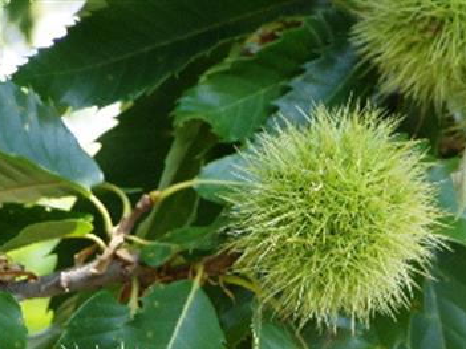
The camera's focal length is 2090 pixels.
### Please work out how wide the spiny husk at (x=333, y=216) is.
The physical width of the spiny husk at (x=333, y=216) comes out to 6.1 cm.

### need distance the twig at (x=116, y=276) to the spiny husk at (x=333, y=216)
The real-world distance between the twig at (x=116, y=276) and the spiny husk at (x=333, y=216) is approximately 7.5 cm.

